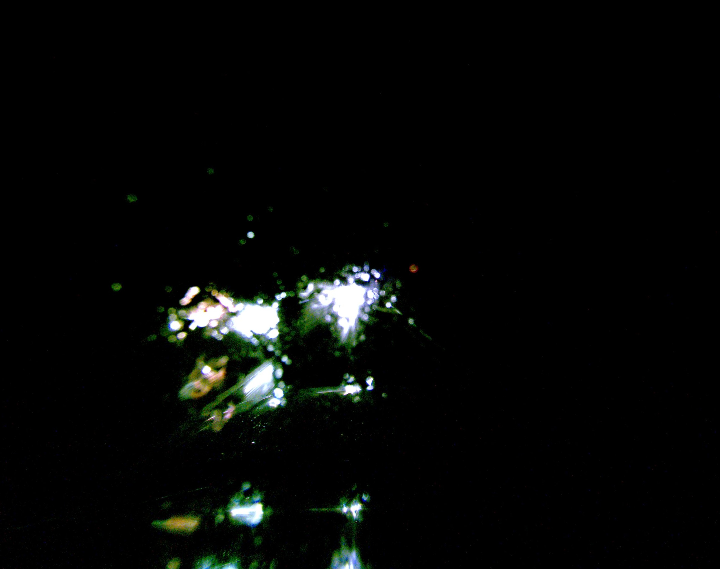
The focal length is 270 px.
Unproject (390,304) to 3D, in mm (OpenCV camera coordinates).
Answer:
(1907, 1615, 20280)

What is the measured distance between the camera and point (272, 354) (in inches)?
236

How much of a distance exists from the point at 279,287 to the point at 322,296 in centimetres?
2588

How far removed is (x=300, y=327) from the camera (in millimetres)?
9488

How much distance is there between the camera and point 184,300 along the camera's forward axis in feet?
130

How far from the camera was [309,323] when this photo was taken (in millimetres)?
10085

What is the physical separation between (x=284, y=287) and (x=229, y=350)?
9.94 ft

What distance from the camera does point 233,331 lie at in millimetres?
7351

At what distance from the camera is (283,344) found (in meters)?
6.72

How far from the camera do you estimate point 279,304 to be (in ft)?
26.1

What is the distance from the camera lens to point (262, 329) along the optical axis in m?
7.51

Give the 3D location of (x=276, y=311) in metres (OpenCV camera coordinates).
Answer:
(-2.58, 0.84, 7.89)

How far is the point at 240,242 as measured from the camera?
2120 inches

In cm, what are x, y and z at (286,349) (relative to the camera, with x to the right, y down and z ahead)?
(-198, 165, 674)
